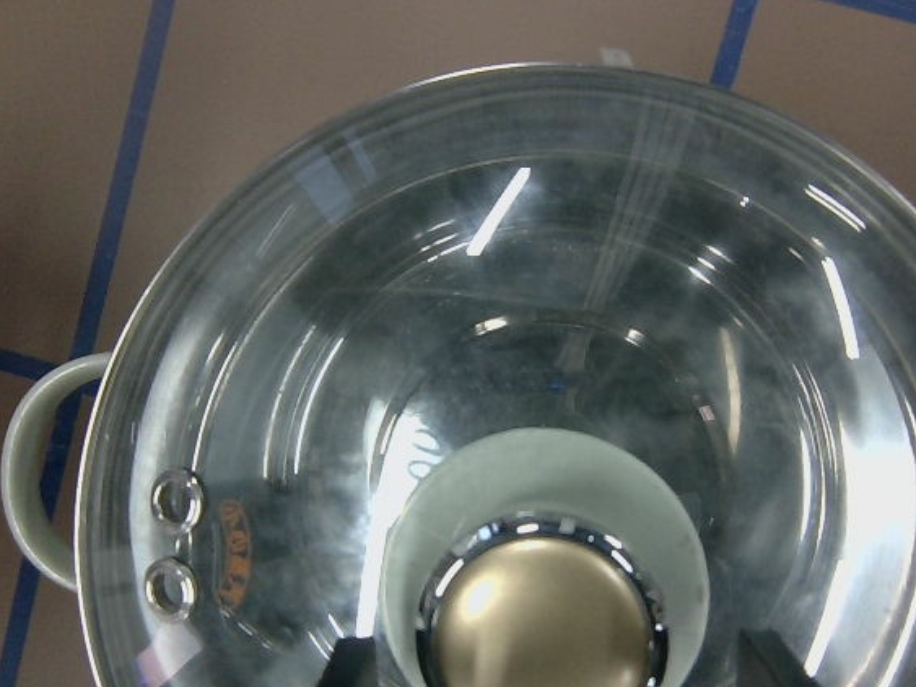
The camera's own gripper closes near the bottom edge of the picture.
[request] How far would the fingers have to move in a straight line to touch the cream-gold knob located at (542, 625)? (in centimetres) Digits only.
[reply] 3.3
